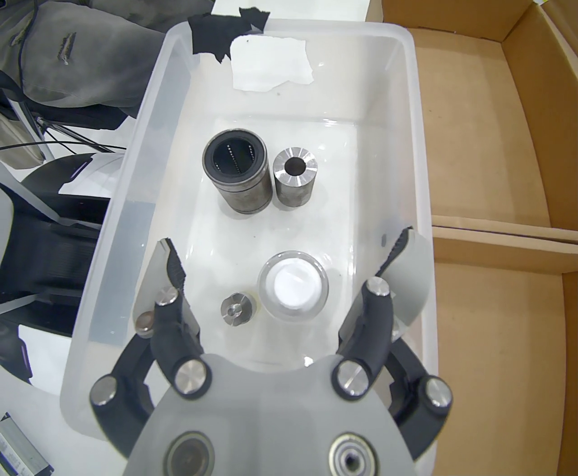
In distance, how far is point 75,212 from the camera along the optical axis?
0.55m

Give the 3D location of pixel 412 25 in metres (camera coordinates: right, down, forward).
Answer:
(0.184, -0.289, 0.277)

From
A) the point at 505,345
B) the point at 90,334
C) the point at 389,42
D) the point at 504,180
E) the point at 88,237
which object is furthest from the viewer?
the point at 88,237

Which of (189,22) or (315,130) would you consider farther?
(315,130)

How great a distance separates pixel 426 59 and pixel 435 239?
0.27m

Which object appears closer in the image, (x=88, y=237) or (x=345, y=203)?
(x=345, y=203)

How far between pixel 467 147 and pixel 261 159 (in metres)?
0.24

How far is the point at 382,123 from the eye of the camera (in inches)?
7.57

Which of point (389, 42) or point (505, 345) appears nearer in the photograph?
point (389, 42)

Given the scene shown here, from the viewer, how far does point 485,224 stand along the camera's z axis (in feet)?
0.49

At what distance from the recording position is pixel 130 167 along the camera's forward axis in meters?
0.14

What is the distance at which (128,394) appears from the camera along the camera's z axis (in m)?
0.07

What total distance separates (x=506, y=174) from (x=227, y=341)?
0.35m

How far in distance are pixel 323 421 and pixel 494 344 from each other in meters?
0.24

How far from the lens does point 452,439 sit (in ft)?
0.56

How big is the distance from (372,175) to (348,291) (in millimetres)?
116

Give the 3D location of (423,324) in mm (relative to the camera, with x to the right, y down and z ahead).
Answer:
(75, 51, 111)

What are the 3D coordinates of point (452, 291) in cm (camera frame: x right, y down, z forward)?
(16.4, 6.0, 20.0)

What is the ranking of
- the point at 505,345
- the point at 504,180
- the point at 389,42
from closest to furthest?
the point at 389,42 < the point at 505,345 < the point at 504,180

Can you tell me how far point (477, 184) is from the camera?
22.3cm

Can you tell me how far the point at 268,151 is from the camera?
248 millimetres

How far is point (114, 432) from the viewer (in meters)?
0.06

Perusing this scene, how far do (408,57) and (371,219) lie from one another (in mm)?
131
